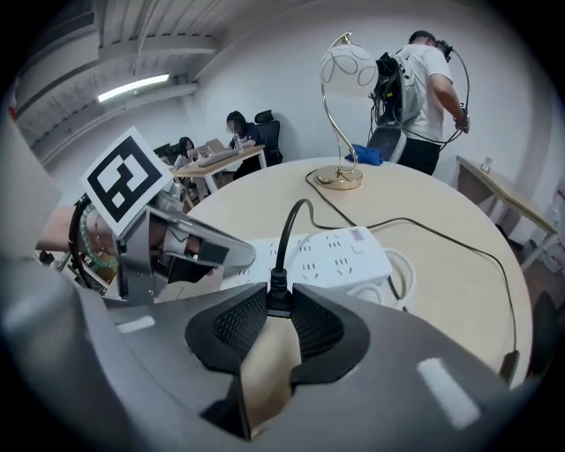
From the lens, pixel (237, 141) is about 1096 millimetres away.
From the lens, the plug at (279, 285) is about 104 millimetres away.
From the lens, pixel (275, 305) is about 101 millimetres away.
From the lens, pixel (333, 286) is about 135 millimetres away.
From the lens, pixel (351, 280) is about 136 millimetres away.
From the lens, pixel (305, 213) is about 291 millimetres away.
